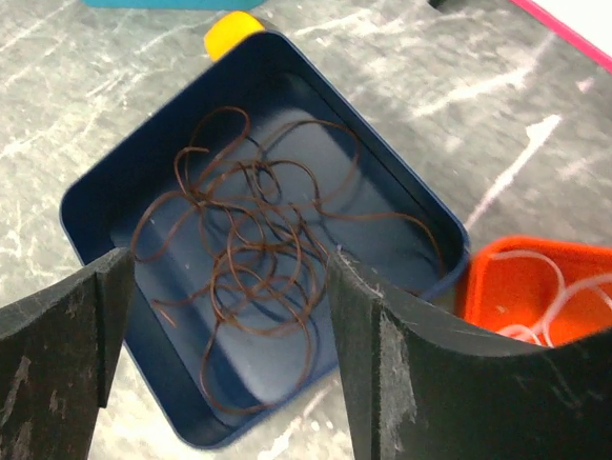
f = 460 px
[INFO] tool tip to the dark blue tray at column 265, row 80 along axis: 19.6 cm
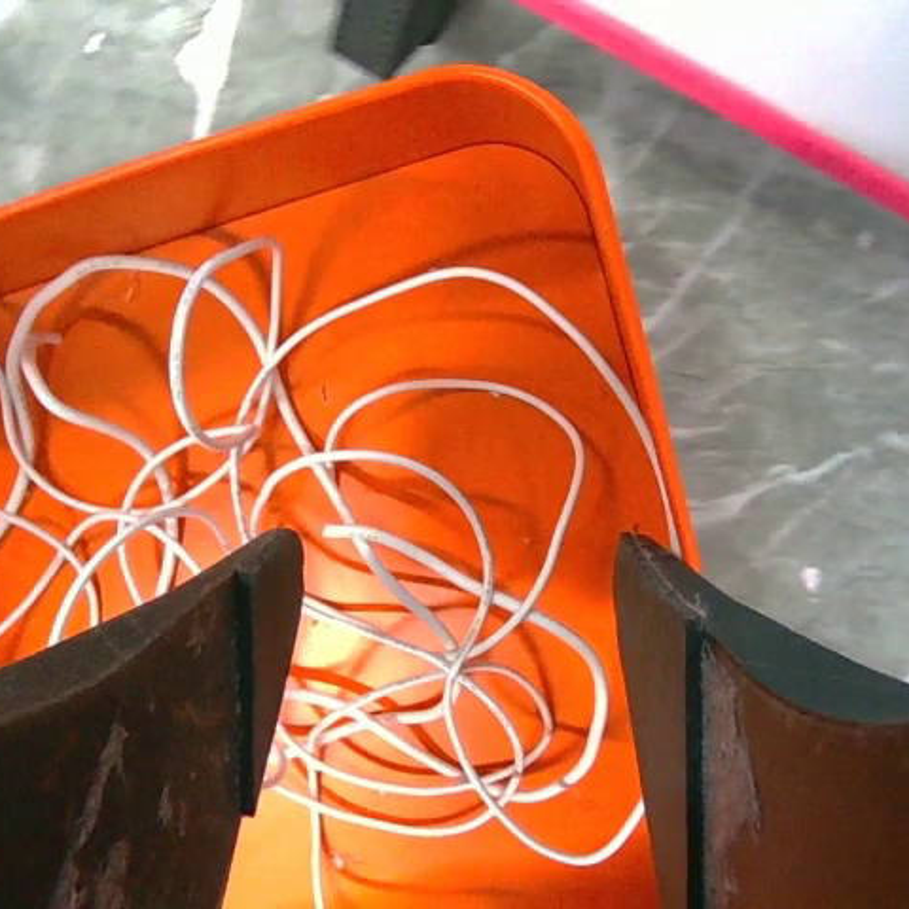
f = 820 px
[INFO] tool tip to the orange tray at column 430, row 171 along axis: 7.7 cm
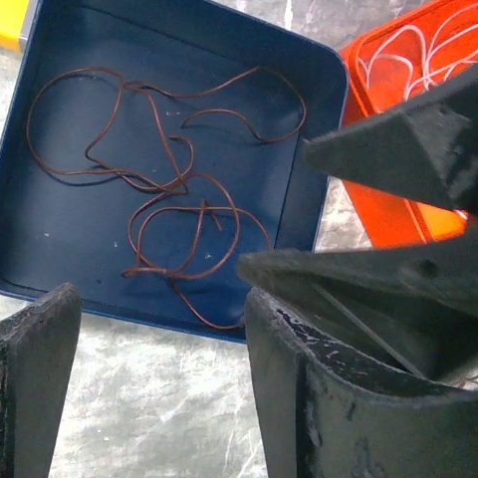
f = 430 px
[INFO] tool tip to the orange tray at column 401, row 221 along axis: 11.4 cm
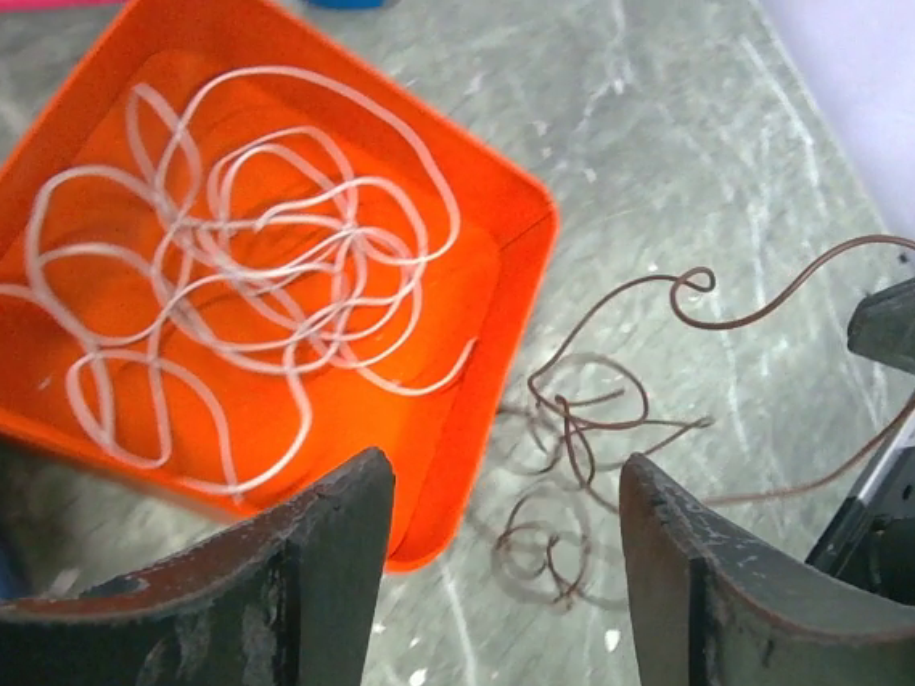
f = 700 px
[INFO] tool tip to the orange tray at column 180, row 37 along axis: 21.2 cm
